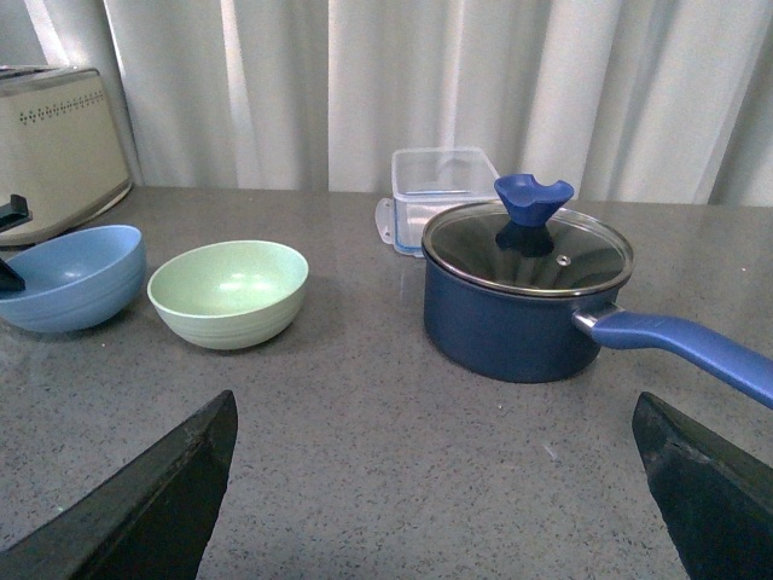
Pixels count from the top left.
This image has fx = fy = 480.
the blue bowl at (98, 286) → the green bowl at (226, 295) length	11.1 cm
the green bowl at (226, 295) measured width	12.5 cm
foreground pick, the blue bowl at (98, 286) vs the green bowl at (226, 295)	the blue bowl
